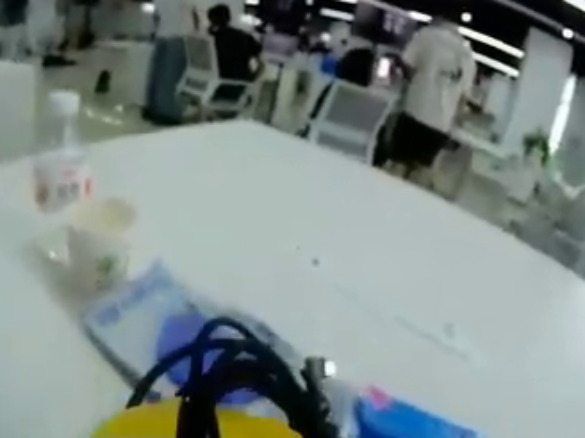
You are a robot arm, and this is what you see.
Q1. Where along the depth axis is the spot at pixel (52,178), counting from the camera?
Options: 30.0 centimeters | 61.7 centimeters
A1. 30.0 centimeters

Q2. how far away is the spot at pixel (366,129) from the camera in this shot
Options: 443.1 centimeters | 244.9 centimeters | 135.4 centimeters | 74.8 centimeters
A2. 244.9 centimeters

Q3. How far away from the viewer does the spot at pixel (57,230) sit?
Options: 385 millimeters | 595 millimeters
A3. 385 millimeters

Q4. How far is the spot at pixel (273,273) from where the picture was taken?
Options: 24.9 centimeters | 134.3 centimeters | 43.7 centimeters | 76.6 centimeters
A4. 43.7 centimeters

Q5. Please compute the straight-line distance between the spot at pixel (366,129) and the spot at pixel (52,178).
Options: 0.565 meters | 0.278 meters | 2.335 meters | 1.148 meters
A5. 2.335 meters

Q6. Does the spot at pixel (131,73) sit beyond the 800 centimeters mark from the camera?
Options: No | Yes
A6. No

